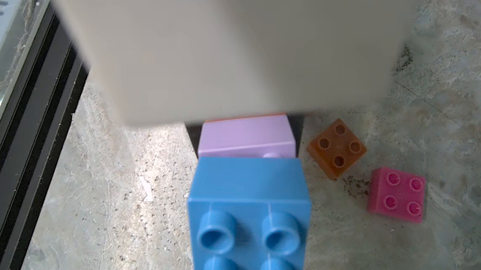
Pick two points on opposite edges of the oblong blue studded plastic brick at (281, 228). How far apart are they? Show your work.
Real size ≈ 1.2 cm
Opposite edges: (281, 212), (281, 255)
Size in pixels = 255 − 212 = 43 px
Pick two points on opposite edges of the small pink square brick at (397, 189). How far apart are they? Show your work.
Real size ≈ 3.1 cm
Opposite edges: (392, 216), (402, 172)
Size in pixels = √((402 − 392)² + (216 − 172)²) = 45 px
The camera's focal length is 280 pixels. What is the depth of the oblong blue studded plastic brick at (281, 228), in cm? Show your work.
Distance = focal length × real size ÷ size in pixels = 280 × 1.2 ÷ 43 = 7.8 cm
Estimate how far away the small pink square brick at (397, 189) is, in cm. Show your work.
Distance = focal length × real size ÷ size in pixels = 280 × 3.1 ÷ 45 = 19.3 cm
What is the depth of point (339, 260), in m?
0.211
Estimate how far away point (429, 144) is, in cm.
22.6
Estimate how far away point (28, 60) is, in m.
0.279
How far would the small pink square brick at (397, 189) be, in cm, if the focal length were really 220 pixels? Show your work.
Distance = focal length × real size ÷ size in pixels = 220 × 3.1 ÷ 45 = 15.2 cm
